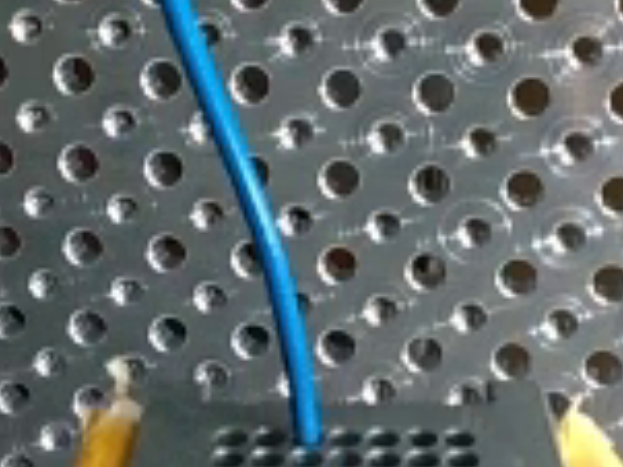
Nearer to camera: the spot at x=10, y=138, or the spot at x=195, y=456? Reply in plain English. The spot at x=195, y=456.
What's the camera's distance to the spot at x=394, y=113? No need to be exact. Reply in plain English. The camera is 27 cm from the spot at x=394, y=113.
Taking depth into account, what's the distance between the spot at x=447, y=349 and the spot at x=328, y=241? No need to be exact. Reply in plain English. I get 4 cm.
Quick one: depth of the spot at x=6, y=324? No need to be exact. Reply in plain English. 30 cm, roughly.
